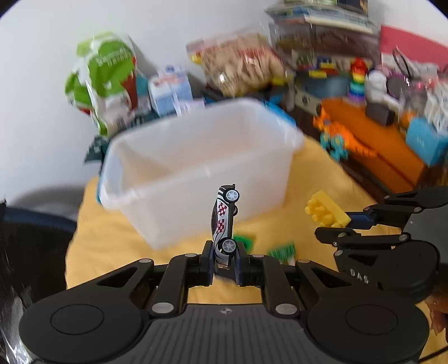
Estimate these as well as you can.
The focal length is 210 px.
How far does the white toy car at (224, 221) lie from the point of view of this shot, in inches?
It's 5.6 inches away.
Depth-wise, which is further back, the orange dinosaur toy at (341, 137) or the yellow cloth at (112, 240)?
The orange dinosaur toy is farther.
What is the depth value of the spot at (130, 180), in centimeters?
Approximately 34.6 centimeters.
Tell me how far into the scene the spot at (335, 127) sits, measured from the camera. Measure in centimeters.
Its depth is about 41.0 centimeters.
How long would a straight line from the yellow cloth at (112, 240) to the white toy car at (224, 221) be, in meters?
Close to 0.289 meters.
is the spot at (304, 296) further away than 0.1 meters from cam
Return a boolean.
false
